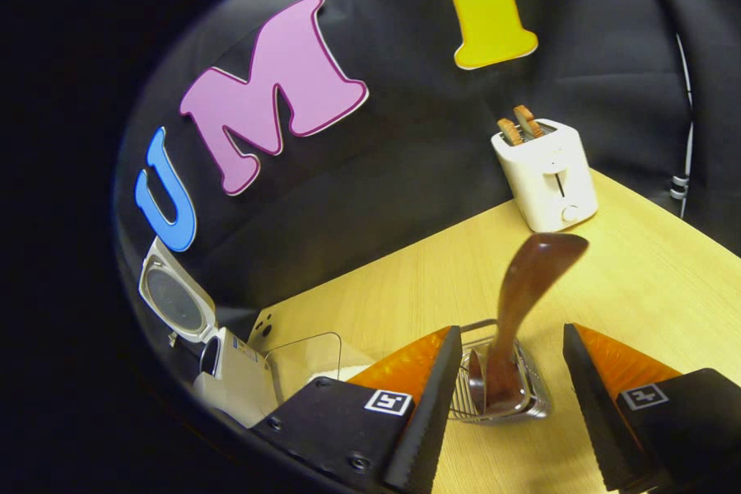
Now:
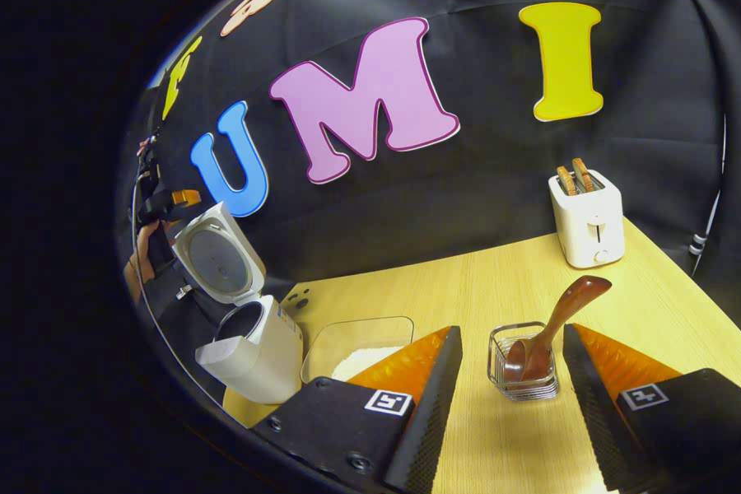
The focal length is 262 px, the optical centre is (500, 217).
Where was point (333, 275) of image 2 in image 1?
[290, 294]
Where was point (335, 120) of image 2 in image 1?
[236, 119]
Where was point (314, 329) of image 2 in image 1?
[278, 356]
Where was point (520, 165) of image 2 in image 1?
[452, 125]
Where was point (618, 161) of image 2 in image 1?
[570, 105]
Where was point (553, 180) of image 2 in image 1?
[496, 136]
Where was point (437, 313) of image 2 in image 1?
[389, 319]
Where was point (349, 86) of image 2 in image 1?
[245, 80]
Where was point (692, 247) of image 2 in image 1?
[674, 191]
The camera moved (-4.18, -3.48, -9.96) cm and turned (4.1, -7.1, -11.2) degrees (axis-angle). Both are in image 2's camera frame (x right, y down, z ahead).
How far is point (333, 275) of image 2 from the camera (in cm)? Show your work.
Same point in image 1: (290, 294)
Lens distortion: too large to triangulate
Depth by eye ≈ 68.3 cm
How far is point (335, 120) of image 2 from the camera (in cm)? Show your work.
Same point in image 1: (236, 119)
Lens distortion: too large to triangulate
Depth by eye ≈ 40.9 cm
